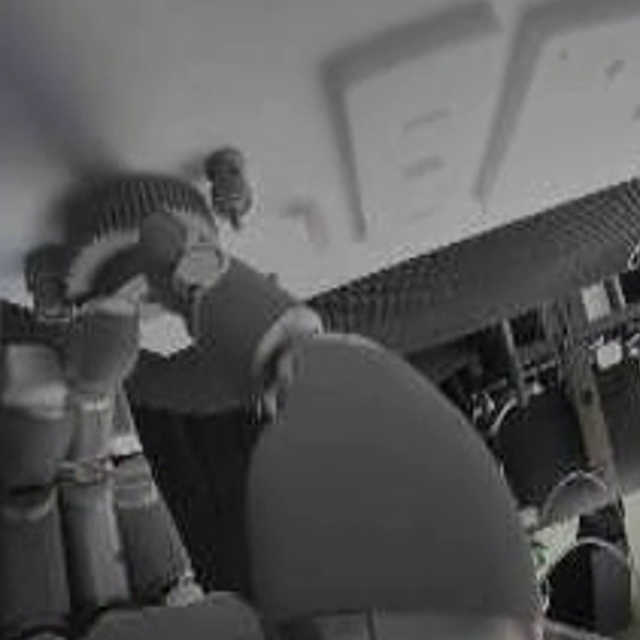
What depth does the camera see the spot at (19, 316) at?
around 0.176 m
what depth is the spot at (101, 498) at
around 0.094 m
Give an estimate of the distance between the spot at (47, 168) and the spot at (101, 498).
around 0.082 m
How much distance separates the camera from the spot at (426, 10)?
around 0.104 m
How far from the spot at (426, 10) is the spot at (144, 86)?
around 0.079 m
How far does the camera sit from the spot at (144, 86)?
around 0.095 m
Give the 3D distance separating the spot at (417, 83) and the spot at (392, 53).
around 0.013 m
